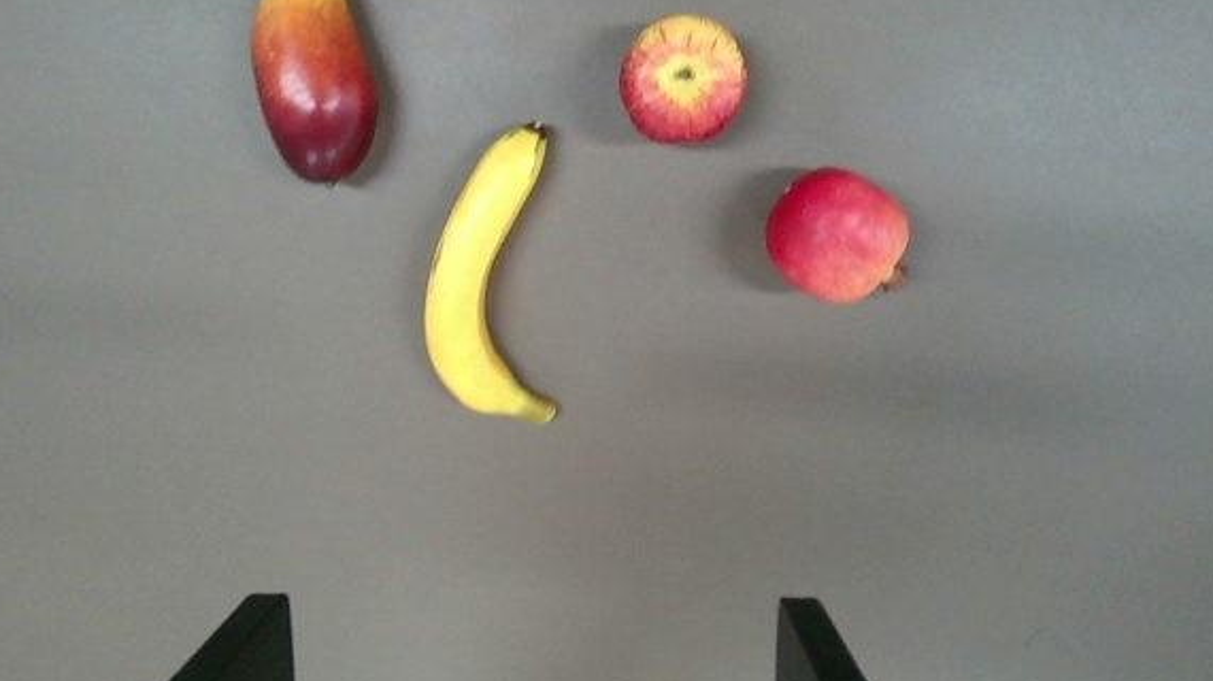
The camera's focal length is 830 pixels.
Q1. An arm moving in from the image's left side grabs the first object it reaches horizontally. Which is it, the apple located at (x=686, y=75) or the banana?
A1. the banana

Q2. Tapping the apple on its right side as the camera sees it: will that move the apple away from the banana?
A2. no

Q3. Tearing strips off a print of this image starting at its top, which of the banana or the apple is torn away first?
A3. the apple

